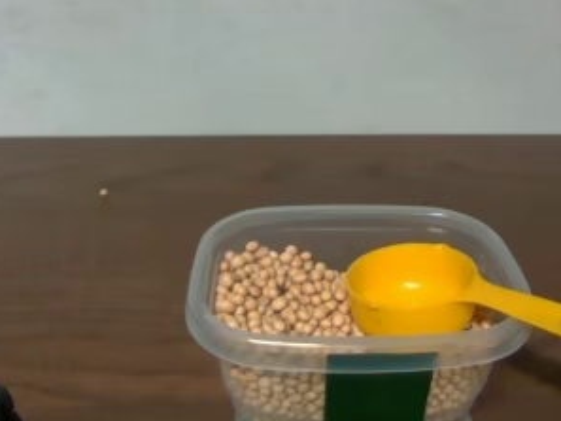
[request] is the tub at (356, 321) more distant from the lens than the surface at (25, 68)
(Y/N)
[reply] N
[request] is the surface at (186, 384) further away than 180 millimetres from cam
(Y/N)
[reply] Y
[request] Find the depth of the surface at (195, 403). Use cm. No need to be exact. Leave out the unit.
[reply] 32
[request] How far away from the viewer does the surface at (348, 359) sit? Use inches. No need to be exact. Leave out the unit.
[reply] 10
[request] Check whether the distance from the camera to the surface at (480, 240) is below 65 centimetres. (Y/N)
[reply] Y
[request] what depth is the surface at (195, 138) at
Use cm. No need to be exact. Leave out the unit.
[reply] 61
